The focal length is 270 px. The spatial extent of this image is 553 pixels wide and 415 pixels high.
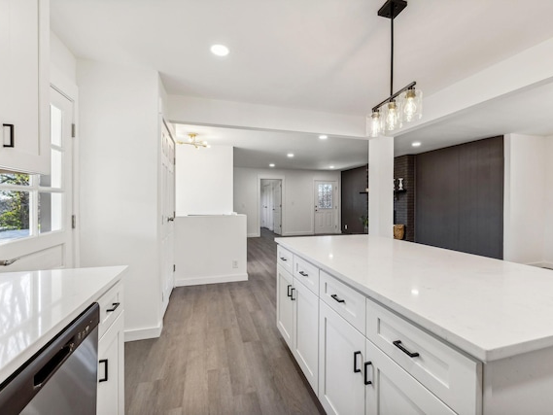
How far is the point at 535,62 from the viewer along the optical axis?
1.95 meters

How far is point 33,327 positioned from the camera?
2.44 ft

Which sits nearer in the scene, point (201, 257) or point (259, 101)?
point (259, 101)

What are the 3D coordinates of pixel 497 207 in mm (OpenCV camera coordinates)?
(4099, -2, 4867)

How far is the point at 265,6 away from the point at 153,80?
4.28 feet

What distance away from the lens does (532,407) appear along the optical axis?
662 mm

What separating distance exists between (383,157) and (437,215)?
136 inches

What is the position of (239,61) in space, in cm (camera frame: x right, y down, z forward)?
(-30, -121, 224)

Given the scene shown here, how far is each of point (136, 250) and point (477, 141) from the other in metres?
6.13

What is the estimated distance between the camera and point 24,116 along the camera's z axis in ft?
3.56

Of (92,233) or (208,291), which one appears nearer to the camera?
(92,233)

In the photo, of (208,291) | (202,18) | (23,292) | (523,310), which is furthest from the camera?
(208,291)

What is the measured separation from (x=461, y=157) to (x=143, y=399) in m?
6.45

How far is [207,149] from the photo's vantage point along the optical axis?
5.35m

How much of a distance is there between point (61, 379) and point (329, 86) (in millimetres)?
2821

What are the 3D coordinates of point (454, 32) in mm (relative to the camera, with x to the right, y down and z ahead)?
(1219, -1198, 1804)

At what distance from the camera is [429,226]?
6312 mm

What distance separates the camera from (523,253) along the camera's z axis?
4715 mm

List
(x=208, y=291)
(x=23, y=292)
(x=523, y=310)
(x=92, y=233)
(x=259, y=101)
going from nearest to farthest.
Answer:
1. (x=523, y=310)
2. (x=23, y=292)
3. (x=92, y=233)
4. (x=259, y=101)
5. (x=208, y=291)

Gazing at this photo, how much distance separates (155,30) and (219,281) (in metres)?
3.23

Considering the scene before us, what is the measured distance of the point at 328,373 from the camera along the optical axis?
1395 millimetres

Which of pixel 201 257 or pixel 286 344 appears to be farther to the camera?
pixel 201 257

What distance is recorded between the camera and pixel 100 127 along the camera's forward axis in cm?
229
